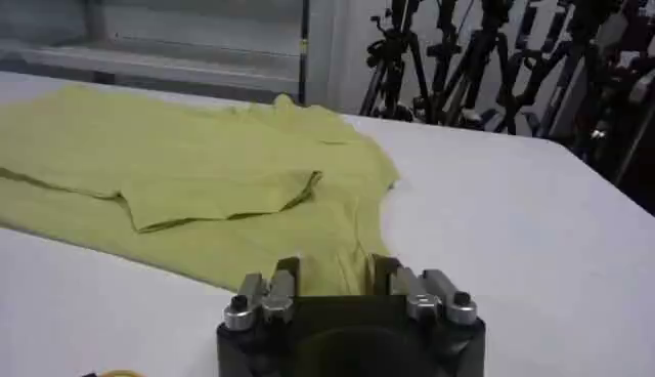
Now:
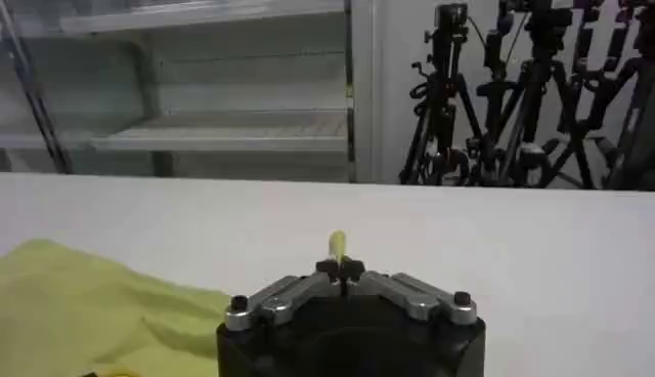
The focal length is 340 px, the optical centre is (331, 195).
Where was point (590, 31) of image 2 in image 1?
[534, 9]
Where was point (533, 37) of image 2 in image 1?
[484, 7]
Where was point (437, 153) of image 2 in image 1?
[384, 107]
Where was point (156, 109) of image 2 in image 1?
[100, 30]
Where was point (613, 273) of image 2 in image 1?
[490, 185]
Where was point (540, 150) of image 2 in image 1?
[478, 117]
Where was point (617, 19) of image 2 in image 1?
[559, 3]
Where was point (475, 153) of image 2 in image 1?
[419, 112]
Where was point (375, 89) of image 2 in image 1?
[334, 41]
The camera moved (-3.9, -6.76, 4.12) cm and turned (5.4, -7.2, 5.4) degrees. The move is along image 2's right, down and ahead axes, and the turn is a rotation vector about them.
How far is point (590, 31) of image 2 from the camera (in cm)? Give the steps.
Same point in image 1: (534, 9)
Lens distortion: small
Without the rotation = (534, 9) rotated by (-5.4, 7.2, -5.4) degrees = (566, 15)
Shift in x = 566 - 590 = -24 px
Pixels from centre = 566 - 331 = 235 px
Depth = (focal length * move right - pixels from centre * move ahead) / shift = (340 * (-3.9) - 235 * 4.12) / (-24) = (-1326 - 968.2) / (-24) = -2294.2 / (-24) = 95.6 cm
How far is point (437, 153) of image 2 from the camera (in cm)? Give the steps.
Same point in image 1: (384, 107)
Lens distortion: small
Without the rotation = (384, 107) rotated by (-5.4, 7.2, -5.4) degrees = (420, 132)
Shift in y = 132 - 153 = -21 px
Pixels from centre = 132 - 195 = -63 px
Depth = (focal length * move down - pixels from centre * move ahead) / shift = (340 * (-6.76) - (-63) * 4.12) / (-21) = (-2298.4 - (-259.56)) / (-21) = -2038.84 / (-21) = 97.1 cm
